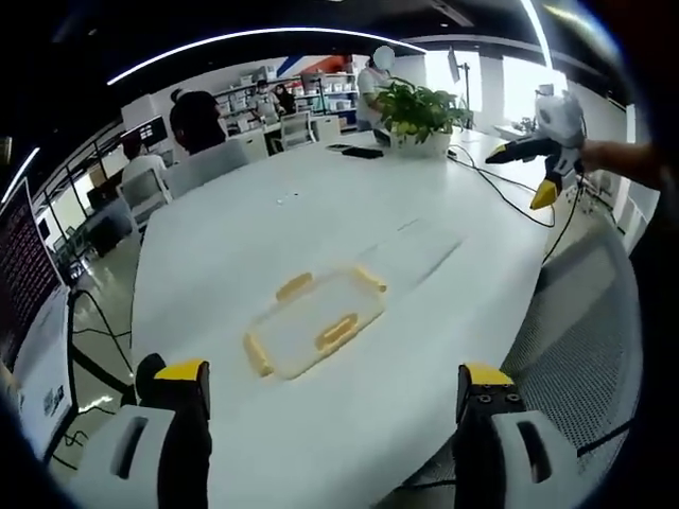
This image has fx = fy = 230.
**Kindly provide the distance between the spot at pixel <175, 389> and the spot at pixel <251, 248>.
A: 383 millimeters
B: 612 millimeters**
A: 383 millimeters

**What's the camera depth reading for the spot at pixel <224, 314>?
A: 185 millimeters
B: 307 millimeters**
B: 307 millimeters

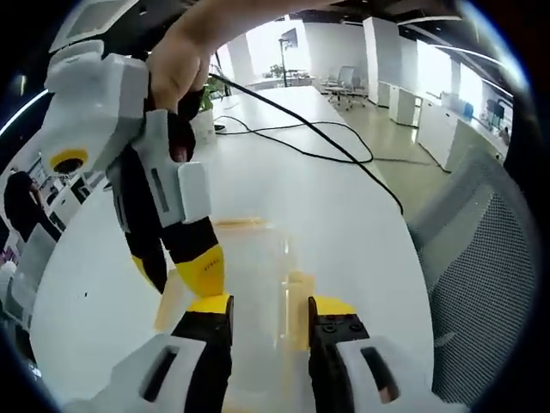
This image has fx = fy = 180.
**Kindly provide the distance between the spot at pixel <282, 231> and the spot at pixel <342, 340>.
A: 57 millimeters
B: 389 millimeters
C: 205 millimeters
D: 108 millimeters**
C: 205 millimeters

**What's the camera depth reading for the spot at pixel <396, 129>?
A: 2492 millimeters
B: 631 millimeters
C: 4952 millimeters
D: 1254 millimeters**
A: 2492 millimeters

